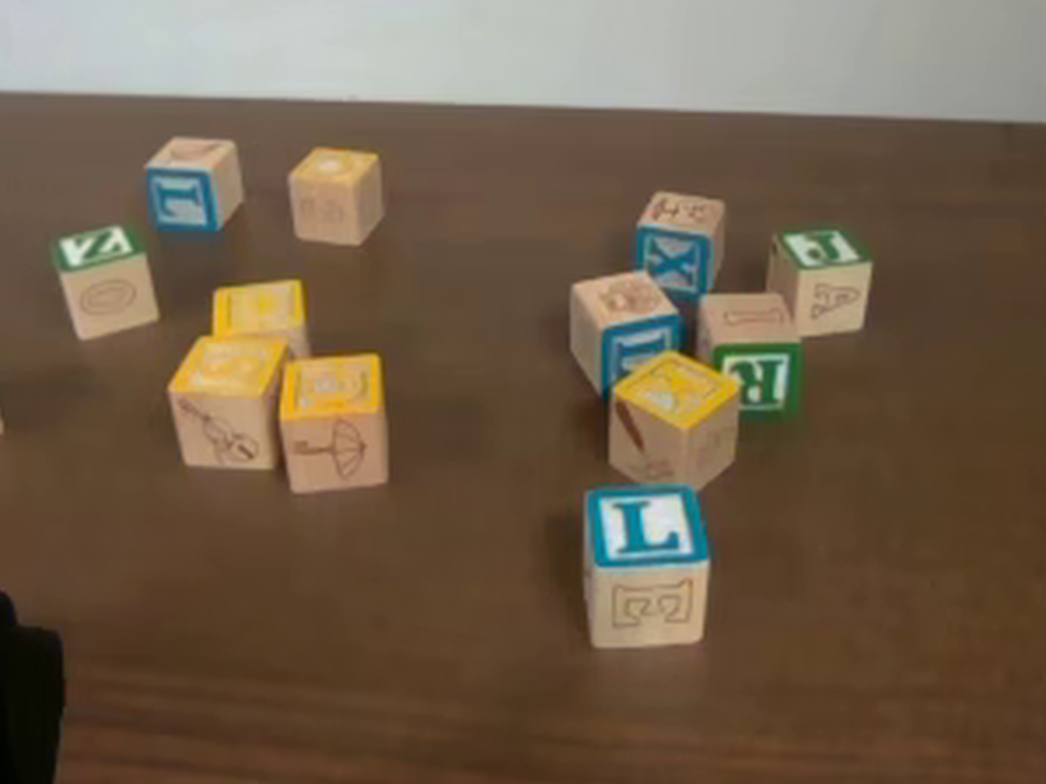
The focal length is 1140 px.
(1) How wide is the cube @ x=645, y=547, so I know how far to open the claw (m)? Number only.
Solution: 0.032
